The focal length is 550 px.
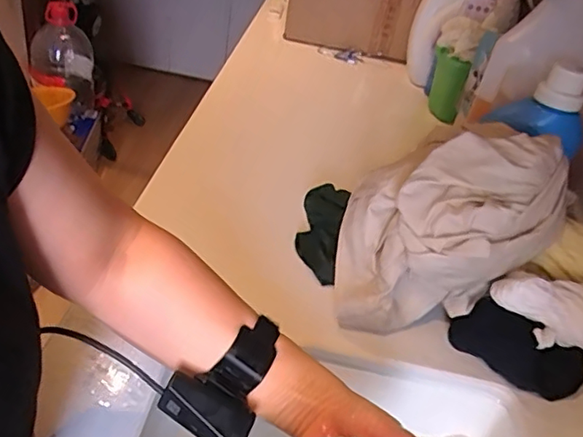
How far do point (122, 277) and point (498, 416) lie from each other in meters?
0.427

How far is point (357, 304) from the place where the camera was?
0.574 m

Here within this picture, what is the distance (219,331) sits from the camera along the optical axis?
42.1cm

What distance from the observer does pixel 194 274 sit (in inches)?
16.92

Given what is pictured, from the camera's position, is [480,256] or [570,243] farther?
[570,243]

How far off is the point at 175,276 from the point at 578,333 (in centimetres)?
39.5

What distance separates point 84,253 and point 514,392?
445 mm

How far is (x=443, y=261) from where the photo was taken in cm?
52.7

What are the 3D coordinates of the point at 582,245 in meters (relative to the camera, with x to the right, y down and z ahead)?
(0.307, 0.028, 0.602)

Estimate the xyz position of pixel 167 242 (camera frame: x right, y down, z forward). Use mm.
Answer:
(-98, 19, 427)

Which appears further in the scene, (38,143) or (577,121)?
(577,121)

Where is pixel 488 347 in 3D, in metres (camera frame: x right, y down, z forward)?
(0.204, 0.135, 0.584)

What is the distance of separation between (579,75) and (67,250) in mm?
638

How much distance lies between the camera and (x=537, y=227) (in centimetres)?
55.0

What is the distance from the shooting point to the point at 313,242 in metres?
0.672

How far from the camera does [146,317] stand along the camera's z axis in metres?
0.408

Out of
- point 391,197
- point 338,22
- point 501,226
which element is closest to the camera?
point 501,226

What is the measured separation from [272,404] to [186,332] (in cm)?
8.6

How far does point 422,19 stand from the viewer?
4.169ft

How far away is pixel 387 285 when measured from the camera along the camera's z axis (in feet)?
1.838

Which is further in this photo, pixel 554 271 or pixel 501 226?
pixel 554 271

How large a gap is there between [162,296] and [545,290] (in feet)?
1.220

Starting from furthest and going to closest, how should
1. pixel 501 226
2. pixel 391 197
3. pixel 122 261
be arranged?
pixel 391 197 → pixel 501 226 → pixel 122 261
